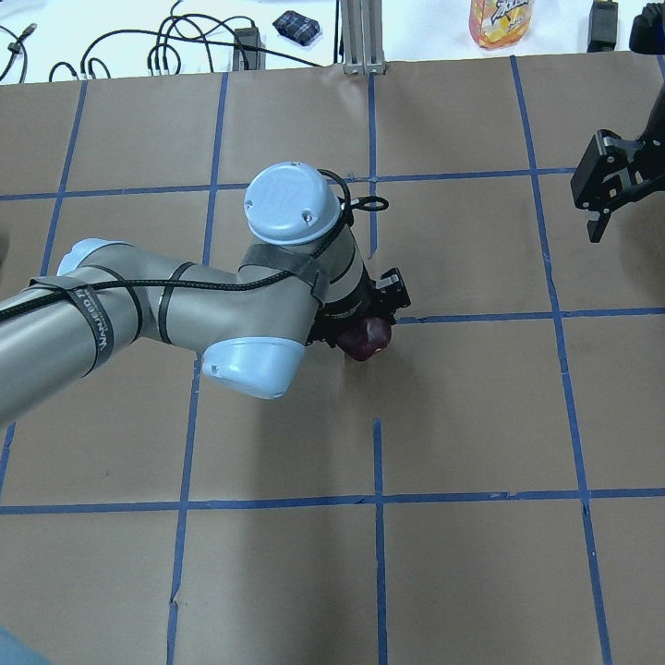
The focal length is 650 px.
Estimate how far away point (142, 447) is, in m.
0.830
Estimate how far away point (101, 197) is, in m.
0.996
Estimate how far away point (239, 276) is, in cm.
54.5
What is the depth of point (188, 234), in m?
0.960
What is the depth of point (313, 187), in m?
0.531
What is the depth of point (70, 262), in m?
0.553
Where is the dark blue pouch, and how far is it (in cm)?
(298, 29), 120.6 cm
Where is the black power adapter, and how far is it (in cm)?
(249, 51), 117.7 cm
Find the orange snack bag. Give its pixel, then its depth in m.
(492, 23), 1.140 m
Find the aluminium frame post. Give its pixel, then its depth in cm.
(361, 20), 97.3 cm
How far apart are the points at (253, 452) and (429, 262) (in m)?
0.356
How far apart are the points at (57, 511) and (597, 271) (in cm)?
77.6
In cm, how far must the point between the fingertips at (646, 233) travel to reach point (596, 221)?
5.5
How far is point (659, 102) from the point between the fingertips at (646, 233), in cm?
14.4
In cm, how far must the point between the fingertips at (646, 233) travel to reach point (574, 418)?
31.8
